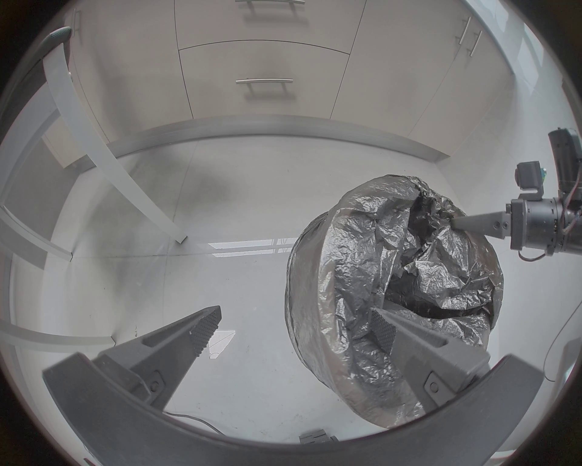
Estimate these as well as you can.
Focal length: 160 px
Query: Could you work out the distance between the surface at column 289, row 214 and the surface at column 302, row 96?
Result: approximately 373 mm
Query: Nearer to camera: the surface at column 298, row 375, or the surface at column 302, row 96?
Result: the surface at column 298, row 375
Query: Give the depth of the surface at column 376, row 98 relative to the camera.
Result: approximately 386 mm
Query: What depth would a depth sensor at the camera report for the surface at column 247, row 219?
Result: approximately 380 mm
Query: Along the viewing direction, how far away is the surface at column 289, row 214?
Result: approximately 402 mm
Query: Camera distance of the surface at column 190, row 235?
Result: approximately 341 mm
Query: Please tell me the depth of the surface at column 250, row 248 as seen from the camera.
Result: approximately 349 mm
